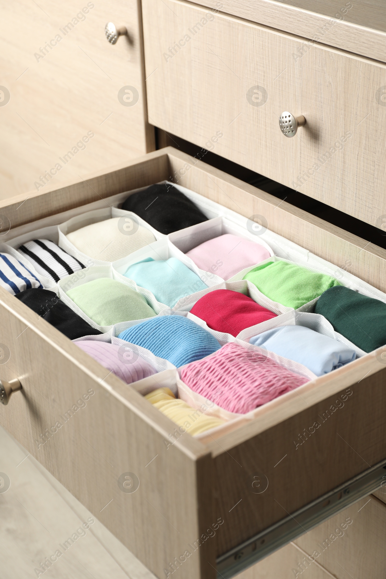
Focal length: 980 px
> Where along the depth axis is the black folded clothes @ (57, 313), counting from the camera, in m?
0.948
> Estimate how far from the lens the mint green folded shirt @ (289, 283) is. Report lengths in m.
0.957
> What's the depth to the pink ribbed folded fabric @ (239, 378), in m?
0.820
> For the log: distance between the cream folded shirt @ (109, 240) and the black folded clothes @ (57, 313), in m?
0.147
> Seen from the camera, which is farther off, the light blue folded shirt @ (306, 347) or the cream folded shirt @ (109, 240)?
cream folded shirt
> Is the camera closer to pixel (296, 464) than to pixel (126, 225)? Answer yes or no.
Yes.
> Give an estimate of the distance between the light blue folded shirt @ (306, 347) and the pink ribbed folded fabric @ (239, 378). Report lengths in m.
0.081
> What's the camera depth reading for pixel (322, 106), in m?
0.925
